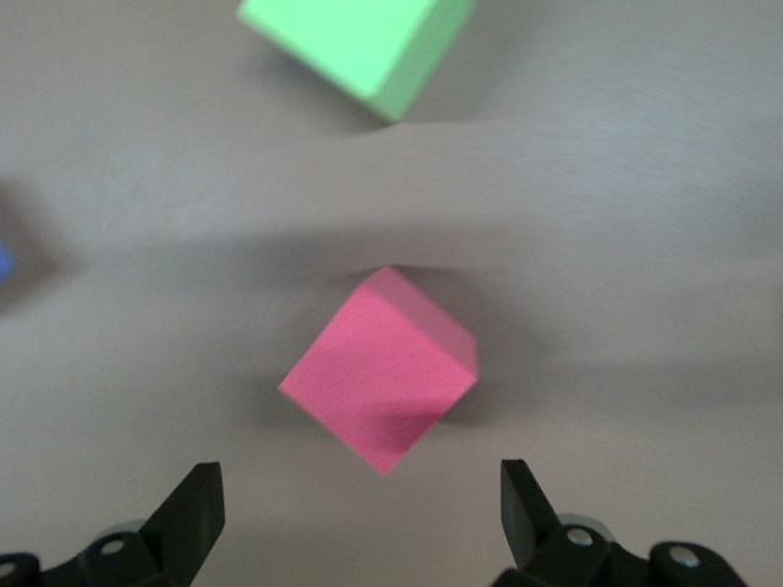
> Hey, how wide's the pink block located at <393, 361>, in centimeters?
about 5.9 centimeters
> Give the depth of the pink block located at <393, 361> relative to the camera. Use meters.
about 0.191 meters
